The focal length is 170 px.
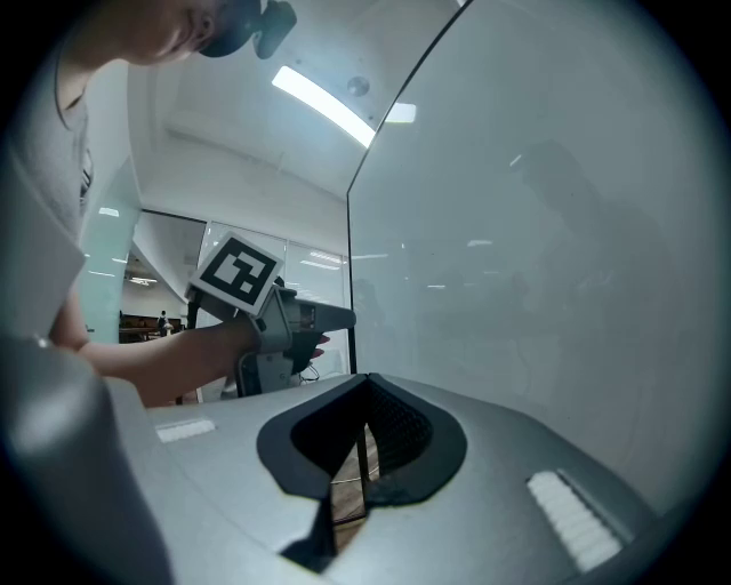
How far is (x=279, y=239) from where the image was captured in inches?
93.24

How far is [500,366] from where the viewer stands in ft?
0.532

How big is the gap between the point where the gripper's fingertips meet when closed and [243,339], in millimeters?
111

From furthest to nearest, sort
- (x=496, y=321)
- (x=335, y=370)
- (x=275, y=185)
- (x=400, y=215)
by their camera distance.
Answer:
(x=275, y=185), (x=335, y=370), (x=400, y=215), (x=496, y=321)

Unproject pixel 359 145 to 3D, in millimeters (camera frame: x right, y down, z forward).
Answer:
(-117, -2021, 2001)

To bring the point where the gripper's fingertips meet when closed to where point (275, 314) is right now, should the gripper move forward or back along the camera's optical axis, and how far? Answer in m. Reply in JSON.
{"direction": "forward", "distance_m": 0.036}

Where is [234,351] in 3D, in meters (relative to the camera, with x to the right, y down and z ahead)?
(-0.122, 0.057, 0.130)

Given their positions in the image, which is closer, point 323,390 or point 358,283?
point 323,390

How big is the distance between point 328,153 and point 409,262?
2701 millimetres

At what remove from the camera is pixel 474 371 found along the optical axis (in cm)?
19.4

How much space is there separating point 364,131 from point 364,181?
1316 mm

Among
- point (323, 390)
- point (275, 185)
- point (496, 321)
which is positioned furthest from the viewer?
point (275, 185)

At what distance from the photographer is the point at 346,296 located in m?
3.121

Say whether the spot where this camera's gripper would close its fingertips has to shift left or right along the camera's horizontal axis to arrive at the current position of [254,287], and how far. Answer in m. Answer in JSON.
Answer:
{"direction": "left", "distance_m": 0.089}

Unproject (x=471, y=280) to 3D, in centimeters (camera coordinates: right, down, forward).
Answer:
(13.7, -1.2, 20.9)

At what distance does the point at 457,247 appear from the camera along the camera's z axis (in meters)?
0.228

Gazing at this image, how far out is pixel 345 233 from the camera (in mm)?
3209

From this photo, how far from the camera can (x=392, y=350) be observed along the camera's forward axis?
0.390m

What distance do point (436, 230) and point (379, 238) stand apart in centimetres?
21.4

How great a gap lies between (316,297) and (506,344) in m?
2.721

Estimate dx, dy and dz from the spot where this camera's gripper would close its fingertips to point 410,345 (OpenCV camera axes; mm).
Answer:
(92, 58, 221)

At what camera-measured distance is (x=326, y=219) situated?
292.7 cm

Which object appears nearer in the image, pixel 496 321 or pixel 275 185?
pixel 496 321

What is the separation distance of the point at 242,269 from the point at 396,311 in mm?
311

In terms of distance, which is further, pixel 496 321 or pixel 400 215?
pixel 400 215

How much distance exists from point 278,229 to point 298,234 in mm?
337

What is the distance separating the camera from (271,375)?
138mm
